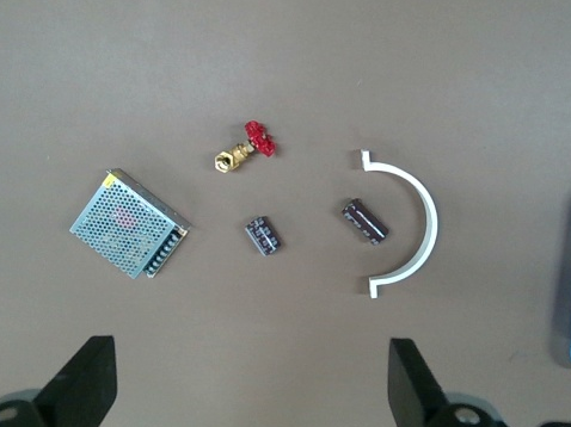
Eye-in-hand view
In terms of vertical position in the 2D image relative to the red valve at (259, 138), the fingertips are further down.
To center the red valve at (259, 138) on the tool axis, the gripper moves 0.017 m left and 0.087 m up.
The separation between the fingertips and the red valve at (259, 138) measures 0.429 m.
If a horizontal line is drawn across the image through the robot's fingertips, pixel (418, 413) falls below it.
